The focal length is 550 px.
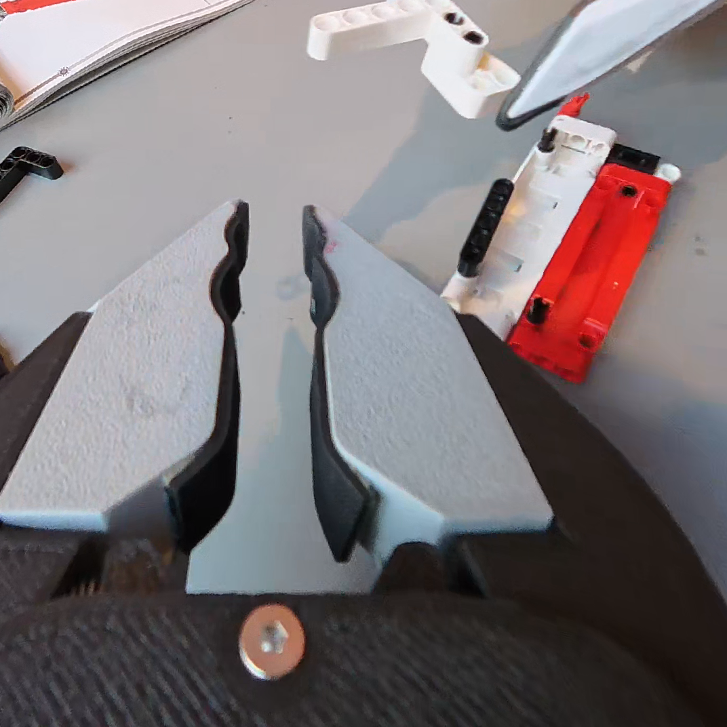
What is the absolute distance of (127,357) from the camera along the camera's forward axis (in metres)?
0.082

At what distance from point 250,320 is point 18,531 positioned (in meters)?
0.133

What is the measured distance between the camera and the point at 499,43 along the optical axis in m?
0.252

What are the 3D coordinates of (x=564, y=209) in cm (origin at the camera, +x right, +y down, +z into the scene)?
(7.1, -5.8, 20.5)

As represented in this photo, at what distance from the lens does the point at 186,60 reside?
241mm

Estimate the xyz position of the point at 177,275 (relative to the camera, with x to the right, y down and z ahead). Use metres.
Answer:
(-0.036, -0.017, 0.098)

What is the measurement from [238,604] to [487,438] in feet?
0.128

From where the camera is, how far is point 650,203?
20.7 cm

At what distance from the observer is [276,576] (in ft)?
0.533

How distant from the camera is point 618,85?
24.2 cm

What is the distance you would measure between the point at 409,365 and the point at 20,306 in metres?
0.169

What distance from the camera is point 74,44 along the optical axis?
9.05 inches

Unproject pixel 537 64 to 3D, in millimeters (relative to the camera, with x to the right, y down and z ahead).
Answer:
(40, -71, 126)

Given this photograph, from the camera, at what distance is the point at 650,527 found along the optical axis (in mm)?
74

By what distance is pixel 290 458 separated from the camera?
0.174 metres
